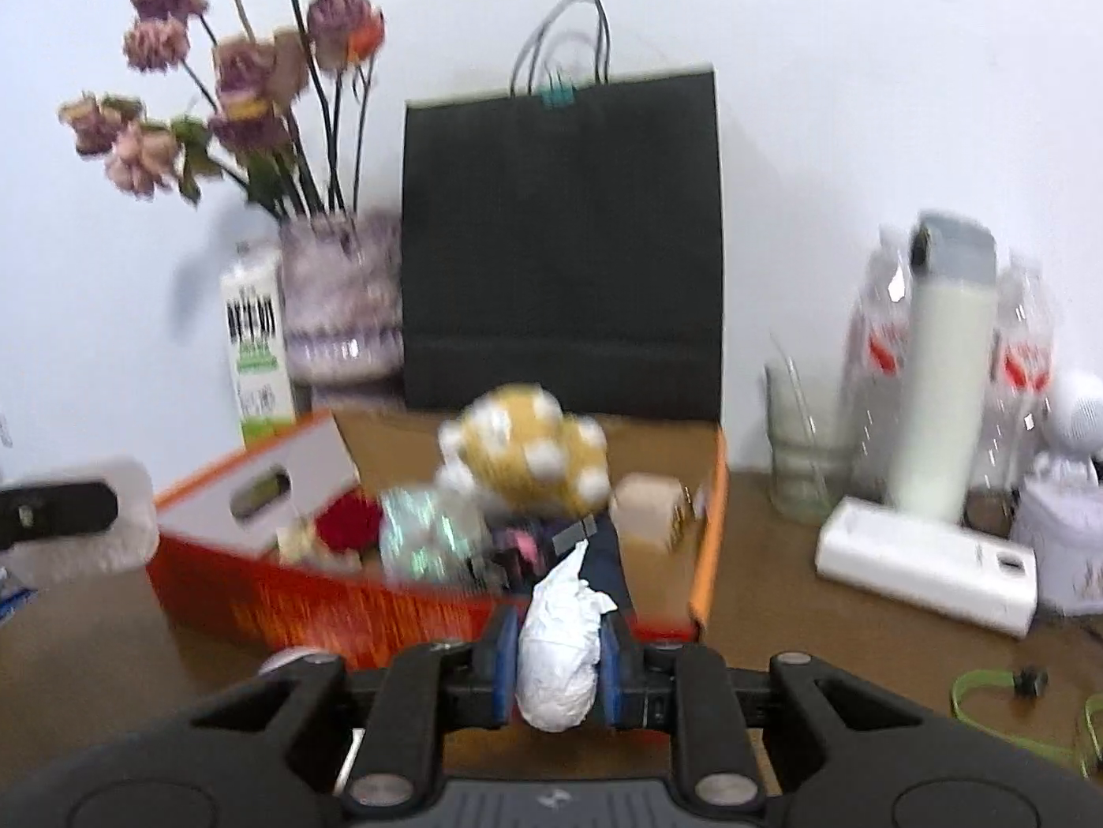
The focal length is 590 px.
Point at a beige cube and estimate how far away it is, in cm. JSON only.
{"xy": [647, 513], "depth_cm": 38.2}
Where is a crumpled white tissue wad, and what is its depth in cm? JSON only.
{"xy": [559, 652], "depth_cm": 11.6}
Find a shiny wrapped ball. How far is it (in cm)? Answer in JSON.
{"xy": [420, 532], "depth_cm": 29.8}
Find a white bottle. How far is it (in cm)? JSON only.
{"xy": [942, 367], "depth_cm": 31.9}
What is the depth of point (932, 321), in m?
0.313
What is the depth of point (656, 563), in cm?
37.4
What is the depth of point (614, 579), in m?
0.305
